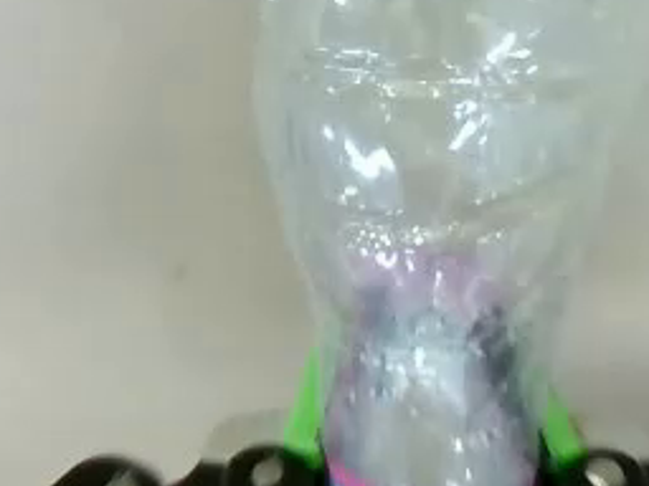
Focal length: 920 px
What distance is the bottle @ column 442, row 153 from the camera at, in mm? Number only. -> 113
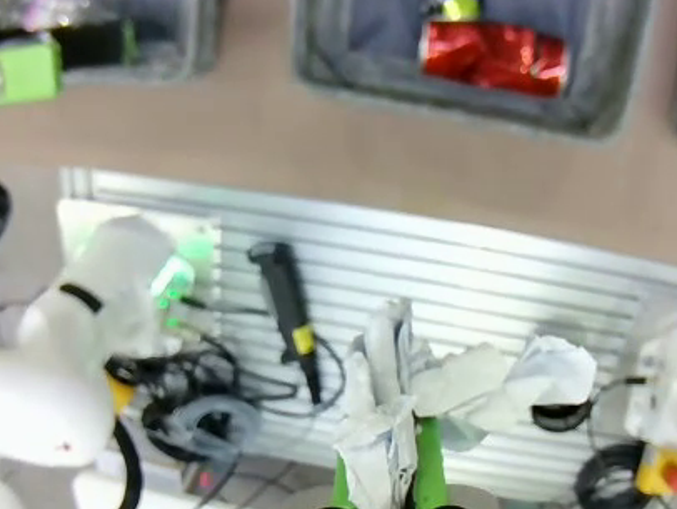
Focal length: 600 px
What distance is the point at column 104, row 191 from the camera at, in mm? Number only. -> 823
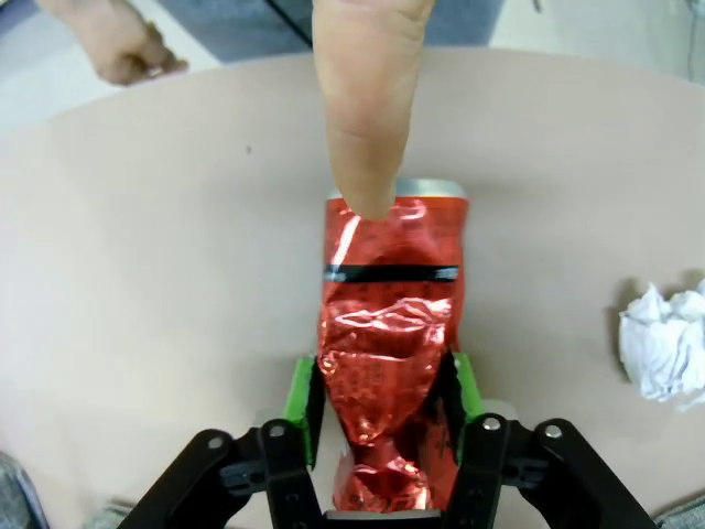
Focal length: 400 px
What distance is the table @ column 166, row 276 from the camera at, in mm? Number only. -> 184
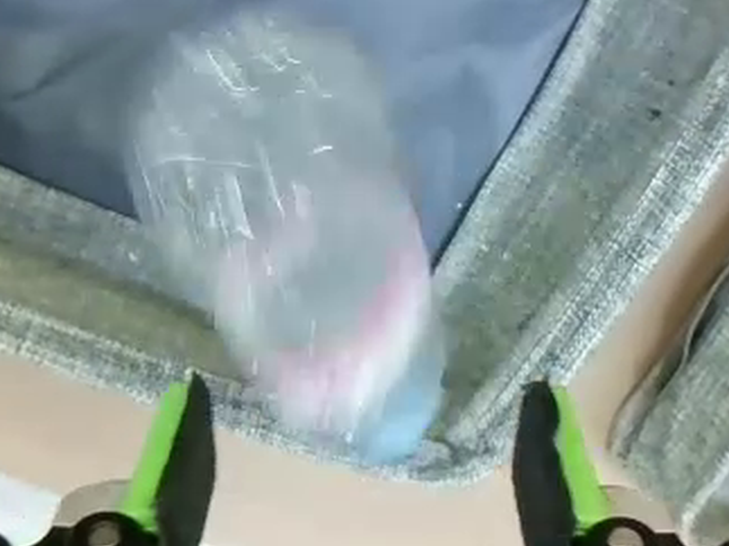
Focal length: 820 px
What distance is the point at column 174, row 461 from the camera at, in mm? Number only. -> 124
